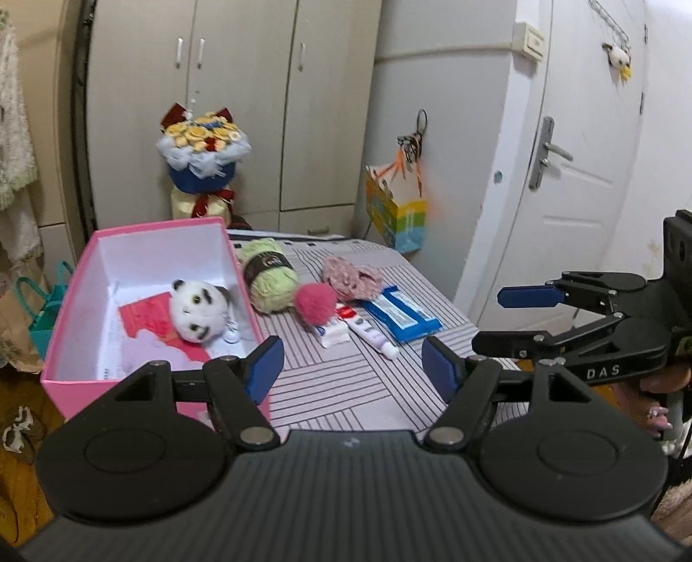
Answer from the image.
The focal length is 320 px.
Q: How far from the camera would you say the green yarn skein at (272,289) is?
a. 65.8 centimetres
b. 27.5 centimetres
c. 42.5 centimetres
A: c.
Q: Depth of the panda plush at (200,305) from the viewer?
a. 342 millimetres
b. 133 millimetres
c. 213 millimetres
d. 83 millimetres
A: a.
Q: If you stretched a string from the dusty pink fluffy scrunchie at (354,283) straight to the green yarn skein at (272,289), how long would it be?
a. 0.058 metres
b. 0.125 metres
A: b.
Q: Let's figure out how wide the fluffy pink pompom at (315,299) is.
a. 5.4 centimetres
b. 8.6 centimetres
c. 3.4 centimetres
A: a.
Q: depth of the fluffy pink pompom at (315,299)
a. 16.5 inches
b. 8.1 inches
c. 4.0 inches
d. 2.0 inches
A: a.
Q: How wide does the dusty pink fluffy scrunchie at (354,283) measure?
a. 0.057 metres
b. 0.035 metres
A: a.
